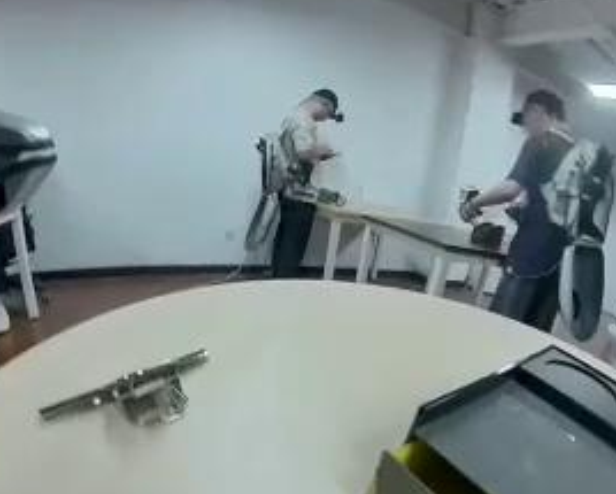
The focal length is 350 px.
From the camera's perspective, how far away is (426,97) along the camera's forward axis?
3116mm

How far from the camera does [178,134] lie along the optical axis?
8.318 feet

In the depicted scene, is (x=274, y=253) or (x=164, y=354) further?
(x=274, y=253)

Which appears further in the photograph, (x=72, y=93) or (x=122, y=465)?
(x=72, y=93)

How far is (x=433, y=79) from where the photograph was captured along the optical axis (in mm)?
3088

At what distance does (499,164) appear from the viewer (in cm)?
332.9

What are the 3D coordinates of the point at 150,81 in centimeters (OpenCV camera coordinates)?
(-107.4, -122.5, 239.0)

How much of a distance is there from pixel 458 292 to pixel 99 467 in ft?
11.461

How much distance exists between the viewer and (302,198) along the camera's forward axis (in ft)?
8.145

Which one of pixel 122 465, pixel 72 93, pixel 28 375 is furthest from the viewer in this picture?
pixel 72 93

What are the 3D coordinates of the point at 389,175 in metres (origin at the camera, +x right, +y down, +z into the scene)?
(0.718, -0.650, 3.190)

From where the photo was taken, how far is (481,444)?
188 millimetres

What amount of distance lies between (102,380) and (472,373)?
436 mm

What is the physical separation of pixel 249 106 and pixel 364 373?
8.593 feet

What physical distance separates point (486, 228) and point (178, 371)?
1.934m

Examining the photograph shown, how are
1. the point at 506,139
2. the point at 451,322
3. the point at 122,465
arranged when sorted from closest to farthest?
the point at 122,465 < the point at 451,322 < the point at 506,139

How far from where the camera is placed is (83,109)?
2275 millimetres

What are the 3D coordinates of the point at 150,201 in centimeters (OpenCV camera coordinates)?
(-116.9, -38.9, 257.0)

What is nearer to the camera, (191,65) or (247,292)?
(247,292)

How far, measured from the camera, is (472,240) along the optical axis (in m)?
1.847

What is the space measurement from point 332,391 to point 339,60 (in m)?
2.955

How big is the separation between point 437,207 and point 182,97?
2.394 meters

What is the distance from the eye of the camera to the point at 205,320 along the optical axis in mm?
451
